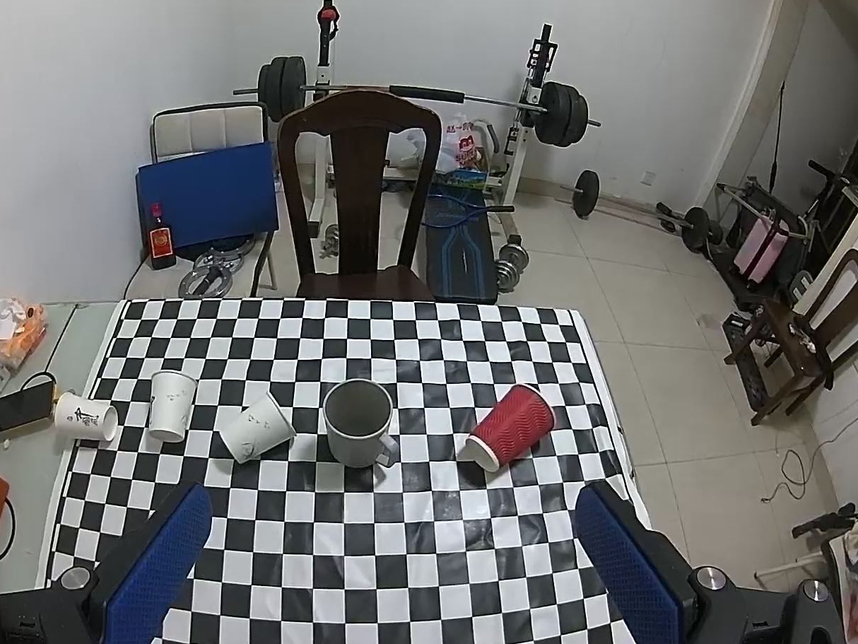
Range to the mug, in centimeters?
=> approximately 54.8 cm
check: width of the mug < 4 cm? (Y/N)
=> N
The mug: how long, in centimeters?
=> approximately 11.1 cm
